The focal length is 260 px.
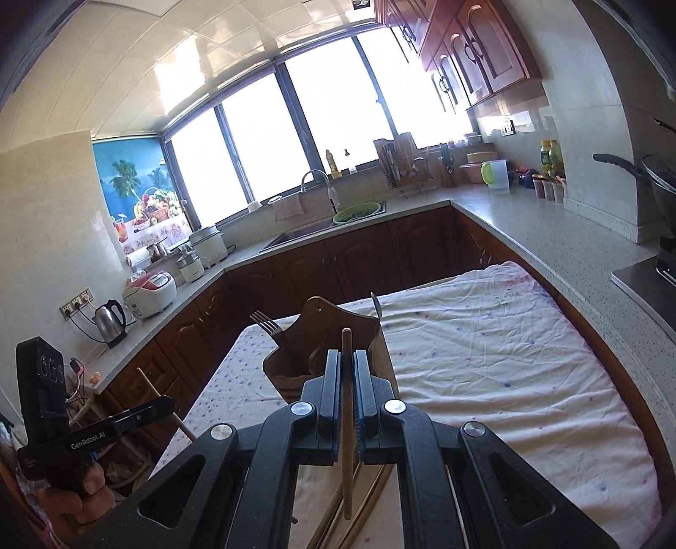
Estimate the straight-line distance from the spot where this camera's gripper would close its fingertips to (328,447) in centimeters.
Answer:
6.6

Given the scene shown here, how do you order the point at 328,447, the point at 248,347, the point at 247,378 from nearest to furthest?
the point at 328,447
the point at 247,378
the point at 248,347

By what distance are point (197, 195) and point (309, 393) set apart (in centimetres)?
263.5

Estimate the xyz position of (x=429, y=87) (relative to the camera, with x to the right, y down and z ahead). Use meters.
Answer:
(0.619, -1.472, 1.388)

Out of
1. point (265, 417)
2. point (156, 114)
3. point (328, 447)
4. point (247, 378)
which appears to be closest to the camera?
point (328, 447)

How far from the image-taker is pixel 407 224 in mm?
1280

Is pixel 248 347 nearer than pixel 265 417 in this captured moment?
No

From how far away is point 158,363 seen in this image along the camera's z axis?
94.8 cm

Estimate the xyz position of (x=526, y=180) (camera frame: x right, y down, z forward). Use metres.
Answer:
(0.889, -0.531, 0.956)

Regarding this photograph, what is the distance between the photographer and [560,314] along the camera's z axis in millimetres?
350

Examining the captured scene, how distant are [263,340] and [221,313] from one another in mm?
974

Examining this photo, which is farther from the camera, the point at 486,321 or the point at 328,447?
the point at 486,321

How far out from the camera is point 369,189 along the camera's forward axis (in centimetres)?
171.3

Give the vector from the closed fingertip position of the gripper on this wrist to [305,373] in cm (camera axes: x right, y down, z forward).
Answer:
(-5.4, 7.9, 21.3)

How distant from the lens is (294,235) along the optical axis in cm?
178.5

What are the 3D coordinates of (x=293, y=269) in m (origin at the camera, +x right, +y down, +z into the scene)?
(-0.292, -0.121, 1.495)

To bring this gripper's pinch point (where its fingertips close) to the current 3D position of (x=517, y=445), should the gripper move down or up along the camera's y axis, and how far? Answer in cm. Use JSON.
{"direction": "down", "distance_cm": 14.5}

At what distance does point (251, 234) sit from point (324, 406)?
84.88 inches

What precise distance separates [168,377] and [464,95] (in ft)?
6.675

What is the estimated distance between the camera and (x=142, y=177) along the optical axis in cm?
158.4

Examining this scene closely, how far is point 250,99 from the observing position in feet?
5.472

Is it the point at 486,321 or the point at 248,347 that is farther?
the point at 248,347

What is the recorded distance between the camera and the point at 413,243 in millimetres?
1323

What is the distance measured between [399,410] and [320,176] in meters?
1.918

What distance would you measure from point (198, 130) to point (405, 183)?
1941mm

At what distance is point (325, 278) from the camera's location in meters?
1.496

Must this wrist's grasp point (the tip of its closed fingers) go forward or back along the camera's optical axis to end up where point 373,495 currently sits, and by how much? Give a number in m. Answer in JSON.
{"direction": "forward", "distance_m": 0.102}
